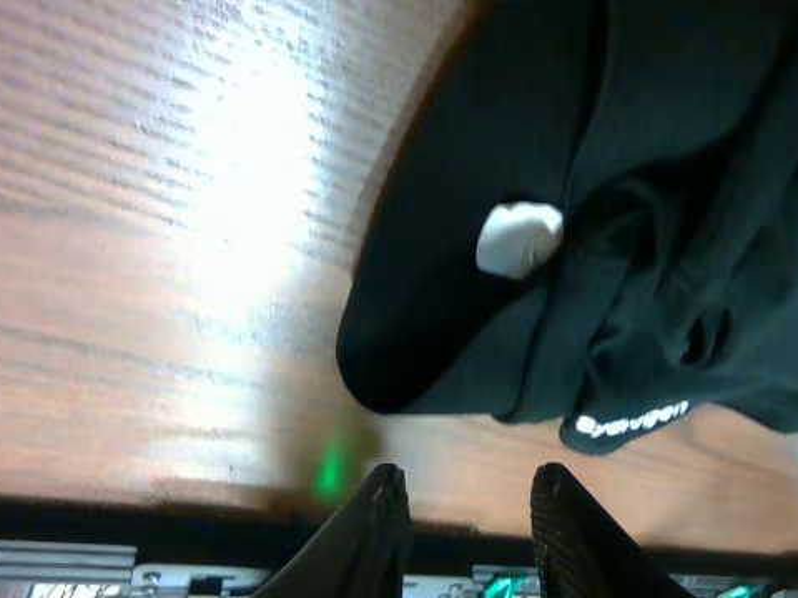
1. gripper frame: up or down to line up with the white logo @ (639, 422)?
down
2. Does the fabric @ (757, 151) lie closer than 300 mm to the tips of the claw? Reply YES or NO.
YES
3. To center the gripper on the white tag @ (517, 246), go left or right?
right
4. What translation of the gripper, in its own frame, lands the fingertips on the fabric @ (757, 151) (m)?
right: 0.085 m, up: 0.042 m and forward: 0.091 m
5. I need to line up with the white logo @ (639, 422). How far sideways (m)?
right: 0.068 m
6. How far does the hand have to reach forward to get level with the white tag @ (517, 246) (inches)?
3.8 in
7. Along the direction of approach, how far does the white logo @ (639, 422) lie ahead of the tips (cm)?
10.2 cm
